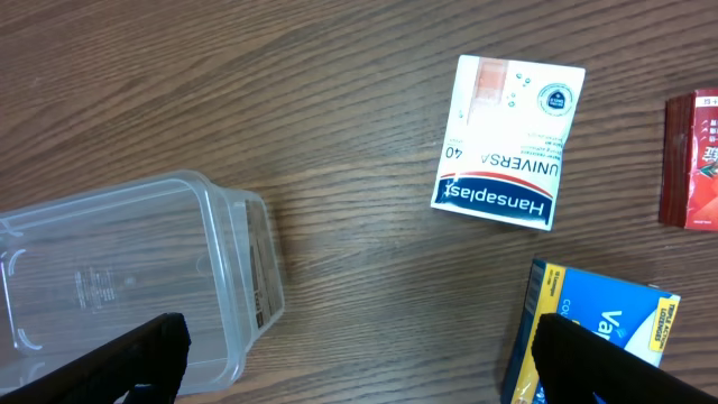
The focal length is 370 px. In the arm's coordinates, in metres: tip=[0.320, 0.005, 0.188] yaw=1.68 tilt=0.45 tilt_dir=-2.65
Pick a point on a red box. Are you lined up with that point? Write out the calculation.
Red box: at (689, 198)
Where the gripper would land: (400, 240)
Gap right in the picture ≈ 0.182 m
Gap up in the picture ≈ 0.035 m
Picture right, in the arm's axes = (cos(yaw), sin(yaw)) = (cos(1.68), sin(1.68)) = (-0.109, 0.994)
Picture up, in the arm's axes = (-sin(yaw), cos(yaw)) = (-0.994, -0.109)
Move = gap right * picture right + gap up * picture up = 0.182 * (-0.109, 0.994) + 0.035 * (-0.994, -0.109) = (-0.055, 0.177) m
New position = tip + move = (0.320, 0.005) + (-0.055, 0.177) = (0.265, 0.182) m
Length of the move = sqrt((-0.055)^2 + 0.177^2) = 0.185 m
Lined up (within 0.02 m)? 0.185 >= 0.02, so no
